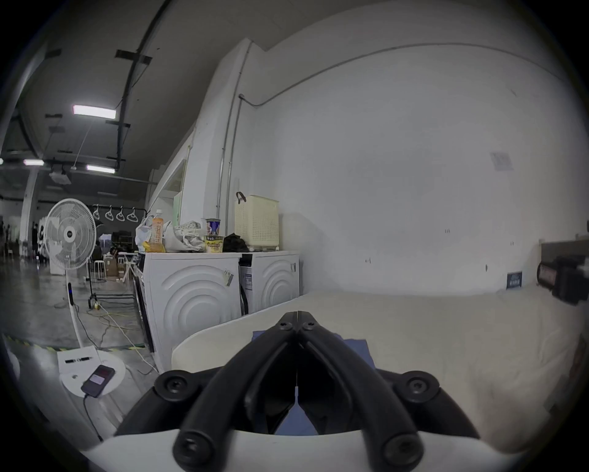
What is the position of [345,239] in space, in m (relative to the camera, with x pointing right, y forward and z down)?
(0.431, 1.451, 0.025)

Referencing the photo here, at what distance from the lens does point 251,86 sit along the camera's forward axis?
85.68 inches

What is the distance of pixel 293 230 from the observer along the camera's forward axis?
1791mm

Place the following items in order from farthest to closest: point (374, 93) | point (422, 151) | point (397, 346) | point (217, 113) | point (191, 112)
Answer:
point (191, 112) > point (217, 113) > point (374, 93) > point (422, 151) > point (397, 346)

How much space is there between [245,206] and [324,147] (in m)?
0.98

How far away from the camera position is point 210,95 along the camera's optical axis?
7.421 ft

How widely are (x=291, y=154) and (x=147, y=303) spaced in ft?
6.30

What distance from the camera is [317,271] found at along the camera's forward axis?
159.9 centimetres

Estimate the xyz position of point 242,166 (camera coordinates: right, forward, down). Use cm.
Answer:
(-69.8, 216.1, -93.8)

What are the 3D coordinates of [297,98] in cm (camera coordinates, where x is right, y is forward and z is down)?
(3.5, 188.4, -187.2)

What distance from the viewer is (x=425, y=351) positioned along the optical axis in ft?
1.26

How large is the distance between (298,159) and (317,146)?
0.26m

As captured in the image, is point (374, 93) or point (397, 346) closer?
point (397, 346)

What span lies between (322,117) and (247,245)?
5.179 ft

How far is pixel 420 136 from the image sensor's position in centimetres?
104.3

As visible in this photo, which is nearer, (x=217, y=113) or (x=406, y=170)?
(x=406, y=170)

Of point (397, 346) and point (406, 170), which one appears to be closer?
point (397, 346)

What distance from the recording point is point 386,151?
123.7cm

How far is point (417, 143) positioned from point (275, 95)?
2.20m

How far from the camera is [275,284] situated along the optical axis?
1264 mm

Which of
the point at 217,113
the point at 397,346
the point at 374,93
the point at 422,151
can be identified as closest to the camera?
the point at 397,346

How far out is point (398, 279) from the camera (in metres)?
1.15

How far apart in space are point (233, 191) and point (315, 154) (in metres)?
1.08
